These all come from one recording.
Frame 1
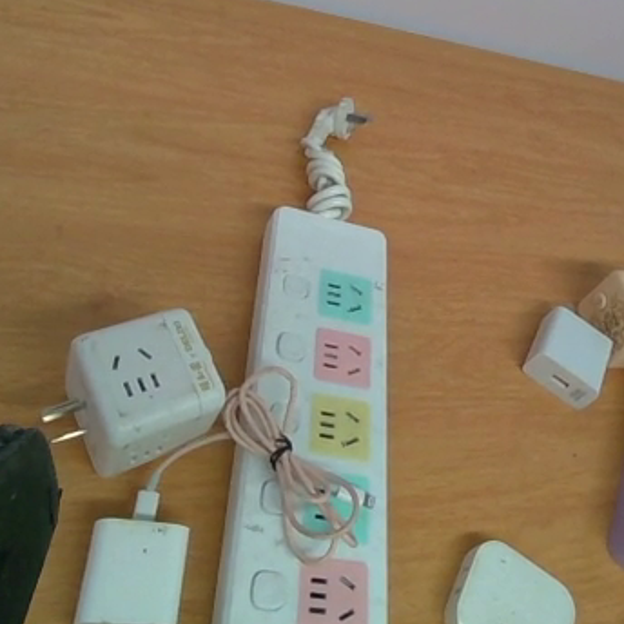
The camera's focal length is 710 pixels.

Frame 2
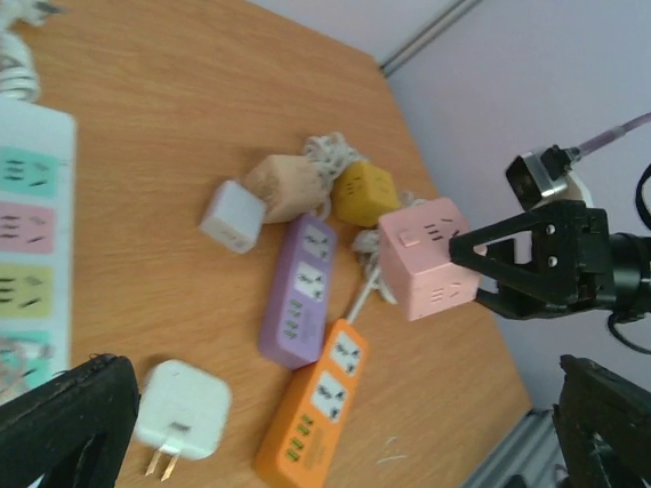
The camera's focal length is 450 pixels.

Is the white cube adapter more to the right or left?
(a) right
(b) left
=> b
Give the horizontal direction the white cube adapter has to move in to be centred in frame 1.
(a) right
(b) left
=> a
